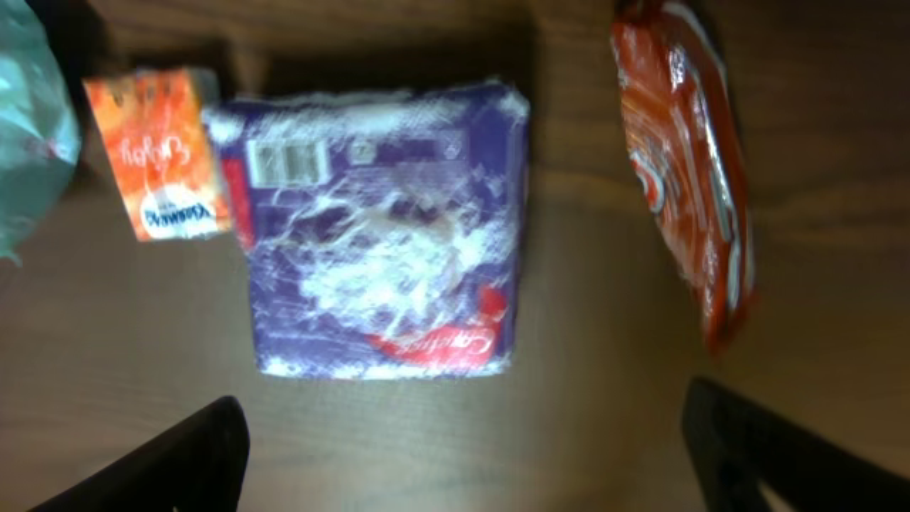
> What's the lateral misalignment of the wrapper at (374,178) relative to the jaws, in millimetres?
30 millimetres to the left
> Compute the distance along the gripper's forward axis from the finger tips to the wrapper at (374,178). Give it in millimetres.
approx. 101 millimetres
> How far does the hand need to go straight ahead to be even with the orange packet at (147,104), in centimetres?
approx. 13.1 centimetres
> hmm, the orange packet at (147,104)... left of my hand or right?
left
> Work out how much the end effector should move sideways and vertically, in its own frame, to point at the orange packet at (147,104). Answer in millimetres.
130 millimetres to the left, then 48 millimetres up
